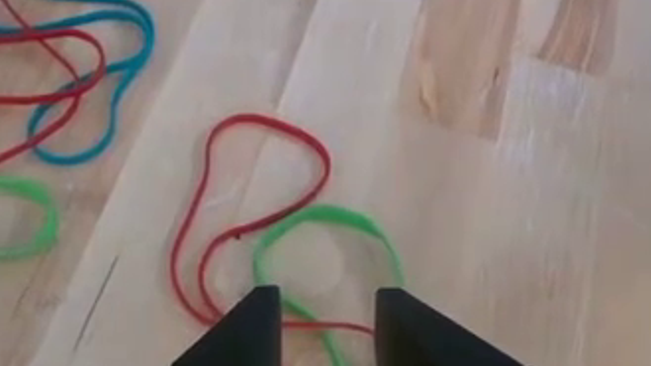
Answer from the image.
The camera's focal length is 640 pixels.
How much farther off is point <341, 266> than point <240, 355>?
~0.151 meters
What's the camera's distance to point <208, 50>?
~0.263 meters
is point <6, 297> closer than 0.09 meters to the camera
no
Camera-to-point <539, 123> range?
~0.269 meters
What's the distance to point <32, 70> from the camera position?
~0.246 meters
Estimate the distance that separates point <32, 70> and point <341, 266>.
~0.142 meters
What distance is point <145, 88> from the camera at?
~0.249 meters
